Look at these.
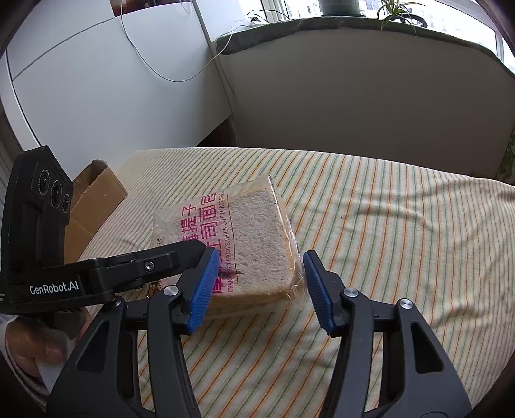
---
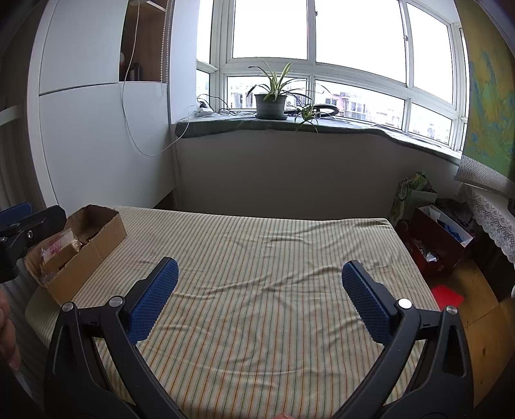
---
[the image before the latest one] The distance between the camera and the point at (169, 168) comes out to 0.297 m.
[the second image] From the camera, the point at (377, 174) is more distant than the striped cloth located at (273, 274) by 0.453 m.
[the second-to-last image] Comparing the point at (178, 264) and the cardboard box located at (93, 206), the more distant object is the cardboard box located at (93, 206).
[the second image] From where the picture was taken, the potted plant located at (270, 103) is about 0.772 m away.
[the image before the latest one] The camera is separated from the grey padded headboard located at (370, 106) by 0.462 m.
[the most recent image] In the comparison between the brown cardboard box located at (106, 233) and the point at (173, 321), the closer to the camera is the point at (173, 321).
